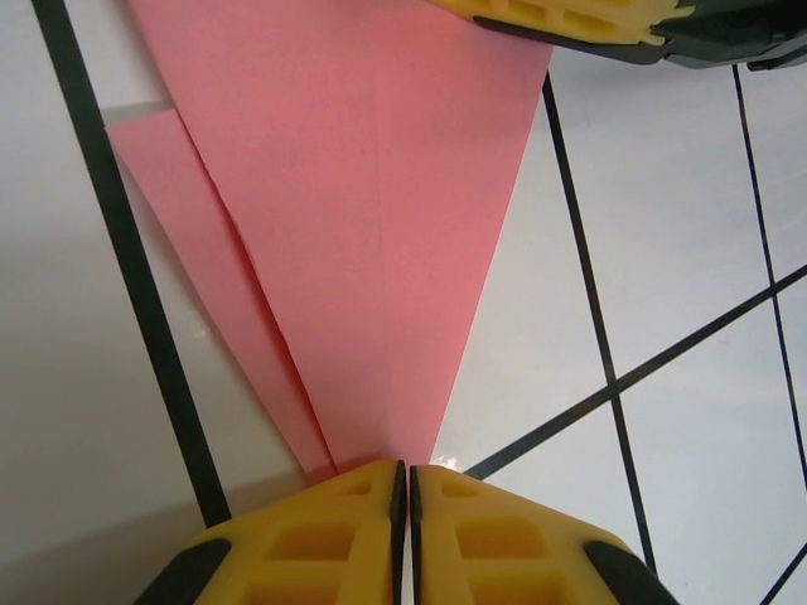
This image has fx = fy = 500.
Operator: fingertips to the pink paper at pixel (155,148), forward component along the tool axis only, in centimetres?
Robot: 1.0
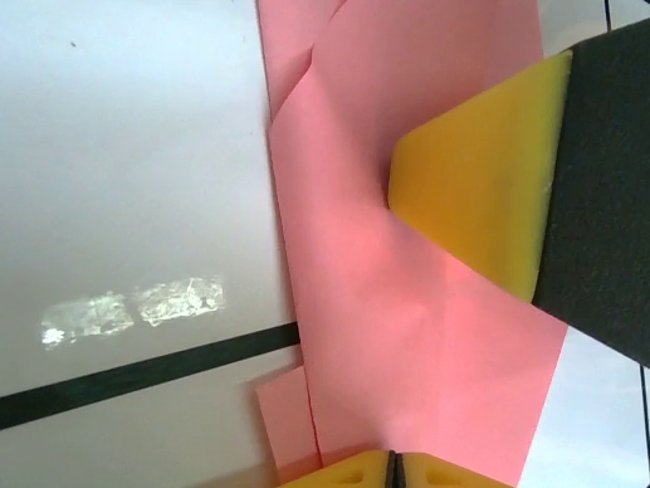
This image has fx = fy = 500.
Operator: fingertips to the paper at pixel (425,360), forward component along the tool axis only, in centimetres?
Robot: 2.4
